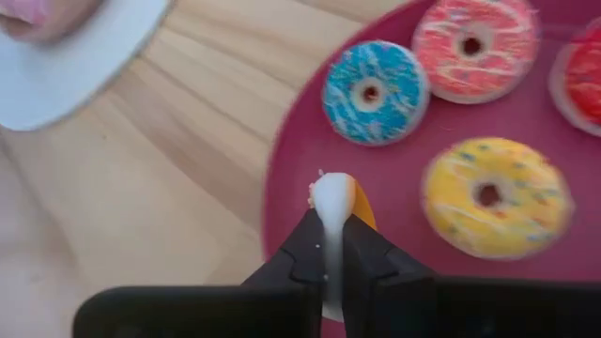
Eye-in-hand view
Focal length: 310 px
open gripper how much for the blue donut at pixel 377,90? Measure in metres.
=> 0.048
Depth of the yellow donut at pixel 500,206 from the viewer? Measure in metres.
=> 0.114
